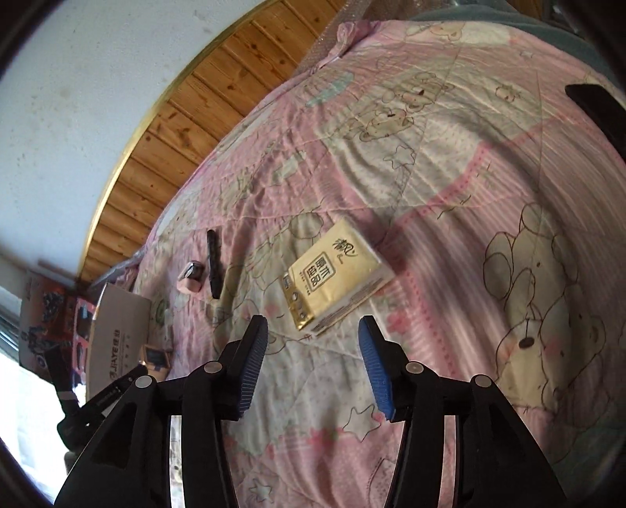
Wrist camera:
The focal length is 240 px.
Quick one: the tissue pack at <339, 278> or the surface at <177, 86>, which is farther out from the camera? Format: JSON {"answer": "surface at <177, 86>"}
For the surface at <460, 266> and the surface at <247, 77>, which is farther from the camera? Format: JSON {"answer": "surface at <247, 77>"}
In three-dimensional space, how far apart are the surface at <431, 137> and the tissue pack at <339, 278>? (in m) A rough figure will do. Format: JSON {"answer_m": 0.16}
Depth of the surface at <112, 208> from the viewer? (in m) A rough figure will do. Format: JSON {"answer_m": 0.55}
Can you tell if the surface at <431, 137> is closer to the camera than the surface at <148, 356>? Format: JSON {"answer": true}
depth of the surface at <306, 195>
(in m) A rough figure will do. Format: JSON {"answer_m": 0.26}
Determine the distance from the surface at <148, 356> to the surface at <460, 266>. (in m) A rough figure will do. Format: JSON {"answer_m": 0.40}
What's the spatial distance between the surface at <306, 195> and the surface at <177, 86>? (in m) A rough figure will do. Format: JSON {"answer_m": 0.48}
